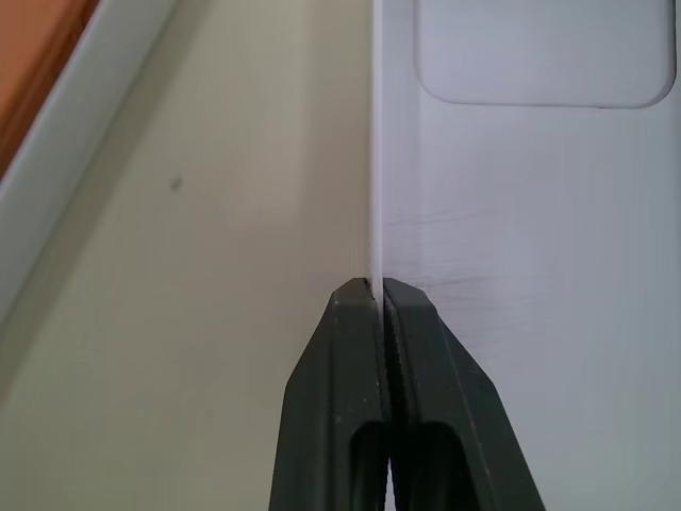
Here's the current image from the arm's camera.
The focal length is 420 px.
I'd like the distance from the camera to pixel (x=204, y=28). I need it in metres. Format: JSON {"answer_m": 0.118}
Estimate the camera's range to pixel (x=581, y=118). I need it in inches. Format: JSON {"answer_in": 4.5}
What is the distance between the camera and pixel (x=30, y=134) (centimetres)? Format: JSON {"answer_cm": 8.8}
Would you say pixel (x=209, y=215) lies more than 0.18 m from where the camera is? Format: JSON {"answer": false}
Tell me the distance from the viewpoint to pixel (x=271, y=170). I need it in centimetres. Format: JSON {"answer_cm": 11.4}
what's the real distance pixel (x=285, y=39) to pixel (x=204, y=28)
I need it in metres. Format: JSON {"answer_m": 0.023}
